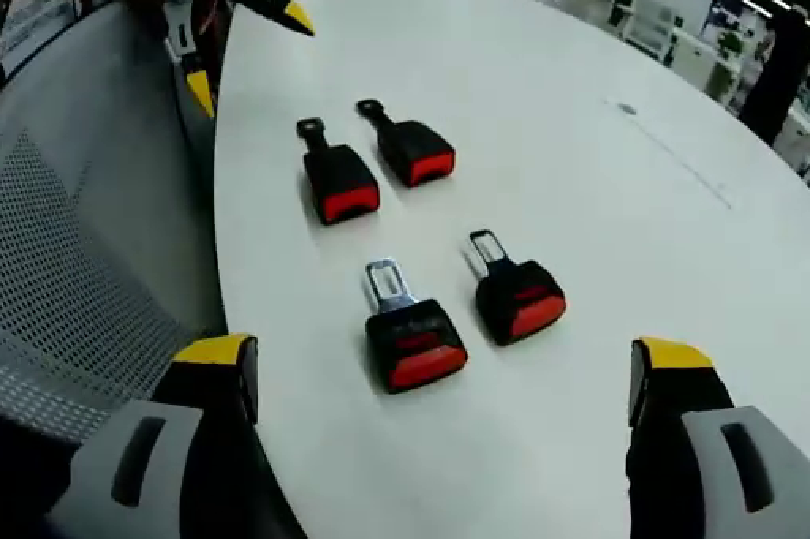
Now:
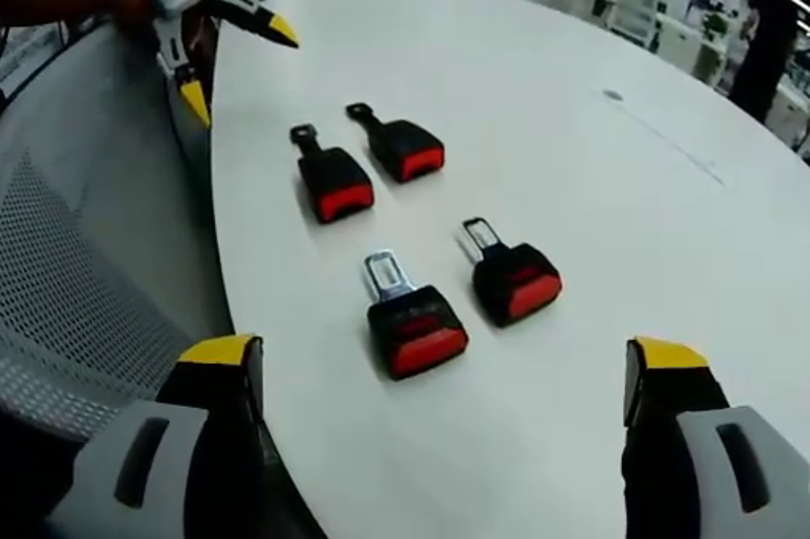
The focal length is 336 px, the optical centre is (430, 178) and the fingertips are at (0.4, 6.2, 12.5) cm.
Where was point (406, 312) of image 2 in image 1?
[406, 326]
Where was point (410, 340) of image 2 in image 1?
[408, 356]
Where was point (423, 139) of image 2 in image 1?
[433, 143]
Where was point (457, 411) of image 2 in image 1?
[454, 427]
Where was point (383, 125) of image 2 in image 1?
[394, 125]
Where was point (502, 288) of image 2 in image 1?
[505, 308]
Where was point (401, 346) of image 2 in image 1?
[398, 361]
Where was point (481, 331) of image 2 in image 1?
[482, 348]
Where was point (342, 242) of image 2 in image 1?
[344, 246]
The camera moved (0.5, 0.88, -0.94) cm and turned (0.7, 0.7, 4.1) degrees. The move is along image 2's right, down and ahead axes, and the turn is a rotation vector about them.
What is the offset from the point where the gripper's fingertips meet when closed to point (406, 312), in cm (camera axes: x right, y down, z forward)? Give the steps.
Match in image 1: (406, 326)
Lens distortion: too large to triangulate
Estimated depth ≈ 19.2 cm
Right of the camera ≈ -1.4 cm
Down from the camera ≈ 8.2 cm
From the fingertips = (right, down, depth) - fingertips = (-1.4, 8.2, 19.2) - (0.4, 6.2, 12.5) = (-1.8, 2.0, 6.7) cm
Is that point where the fingertips would close? no
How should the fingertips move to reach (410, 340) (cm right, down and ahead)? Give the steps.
Match in image 1: (408, 356)
Lens distortion: too large to triangulate
Estimated depth ≈ 17.9 cm
Right of the camera ≈ -1.2 cm
Down from the camera ≈ 9.4 cm
From the fingertips = (right, down, depth) - fingertips = (-1.2, 9.4, 17.9) - (0.4, 6.2, 12.5) = (-1.6, 3.2, 5.4) cm
Is that point where the fingertips would close? no
